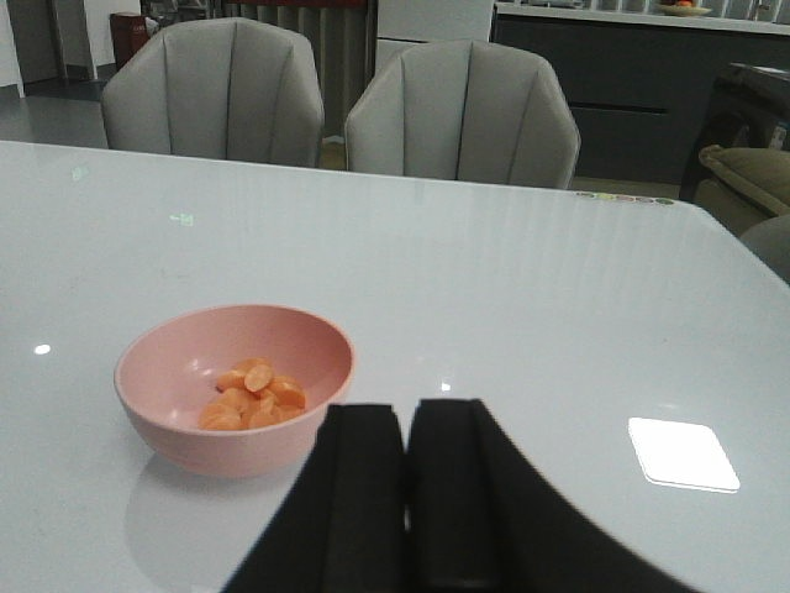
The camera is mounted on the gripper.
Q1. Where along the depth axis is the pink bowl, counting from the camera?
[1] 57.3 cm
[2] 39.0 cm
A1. [2]

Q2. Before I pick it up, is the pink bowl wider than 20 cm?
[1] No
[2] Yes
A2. [1]

